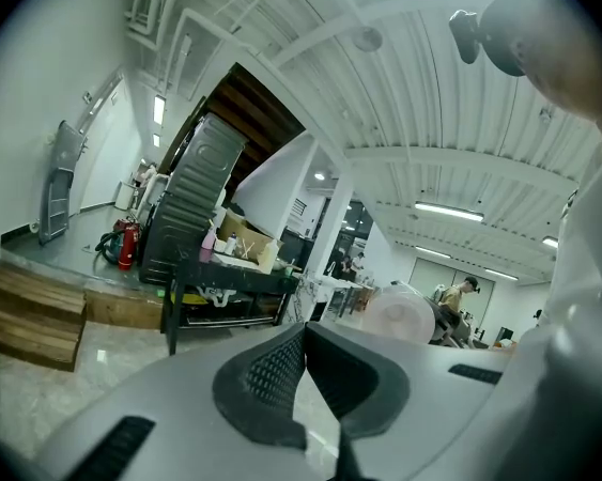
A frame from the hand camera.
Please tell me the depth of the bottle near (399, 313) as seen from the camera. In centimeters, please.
15.6cm
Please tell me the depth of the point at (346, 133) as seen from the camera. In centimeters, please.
211.7cm
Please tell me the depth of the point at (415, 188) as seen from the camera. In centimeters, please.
260.7cm
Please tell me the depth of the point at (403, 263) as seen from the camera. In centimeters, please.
484.1cm
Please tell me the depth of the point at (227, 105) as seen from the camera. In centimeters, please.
171.3cm
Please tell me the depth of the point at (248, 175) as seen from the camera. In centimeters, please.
278.9cm
